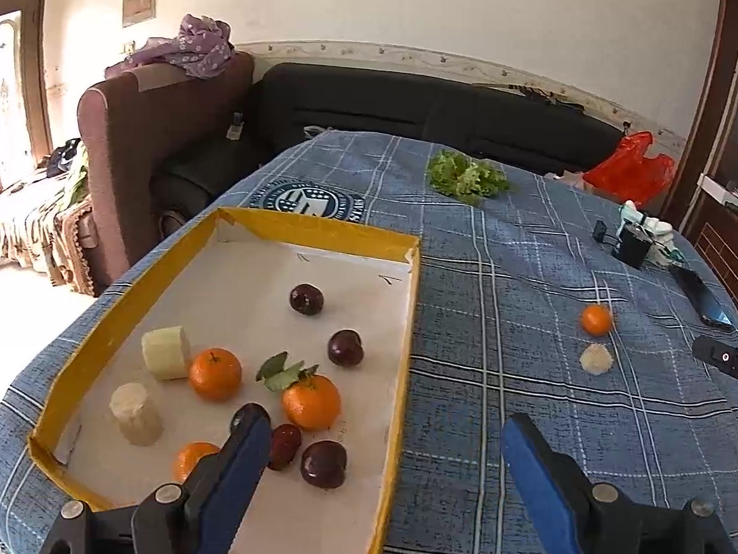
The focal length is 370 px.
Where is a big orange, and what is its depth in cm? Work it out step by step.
Position in the image: (310, 403)
Opposite edges: (300, 379), (325, 429)
Apparent size = √((325 - 300)² + (429 - 379)²) = 56 px
True size ≈ 3.5 cm
Distance from the camera = focal length × true size / apparent size = 370 × 3.5 / 56 = 23.1 cm
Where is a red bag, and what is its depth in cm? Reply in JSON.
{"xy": [629, 175], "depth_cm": 102.5}
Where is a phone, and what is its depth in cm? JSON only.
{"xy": [703, 300], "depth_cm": 42.5}
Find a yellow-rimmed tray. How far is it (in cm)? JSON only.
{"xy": [224, 281], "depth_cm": 32.6}
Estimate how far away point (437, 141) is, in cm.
140.8
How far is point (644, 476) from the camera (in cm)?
22.5
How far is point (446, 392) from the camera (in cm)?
27.5
